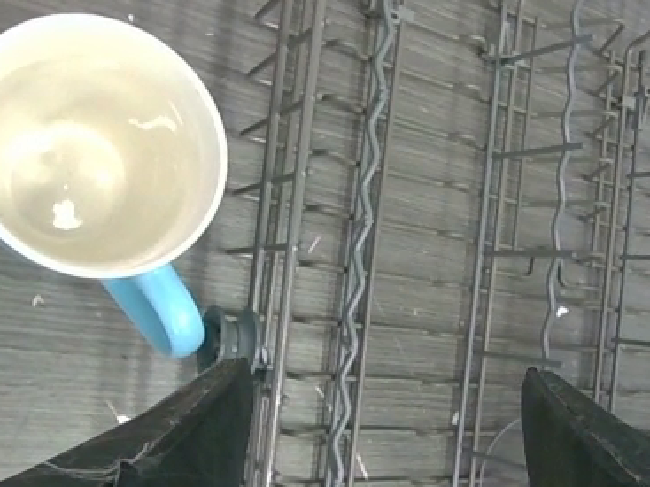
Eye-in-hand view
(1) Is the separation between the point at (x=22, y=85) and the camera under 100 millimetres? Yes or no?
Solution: No
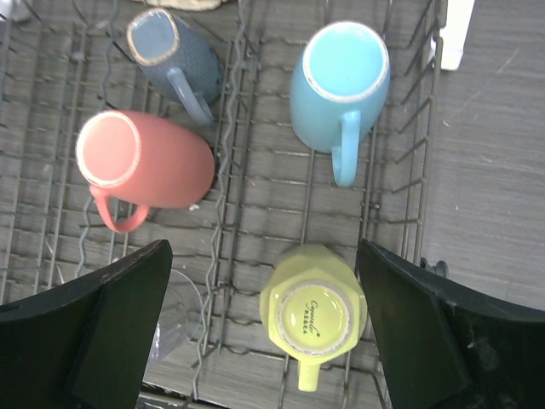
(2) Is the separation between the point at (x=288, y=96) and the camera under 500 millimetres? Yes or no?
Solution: Yes
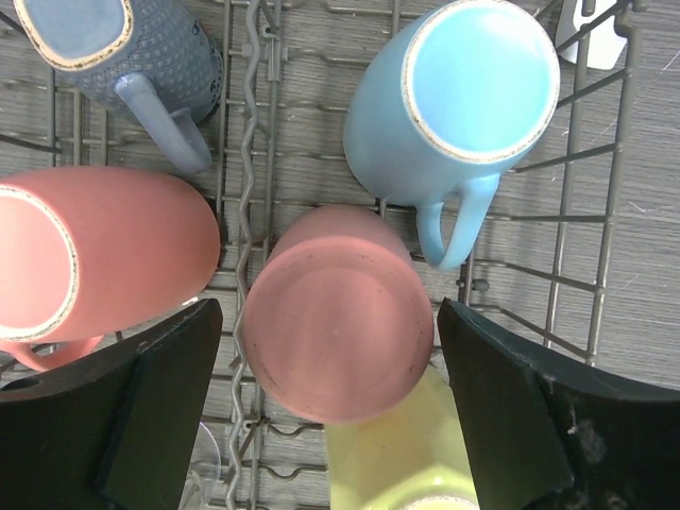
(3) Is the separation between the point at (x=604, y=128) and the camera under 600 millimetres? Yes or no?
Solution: Yes
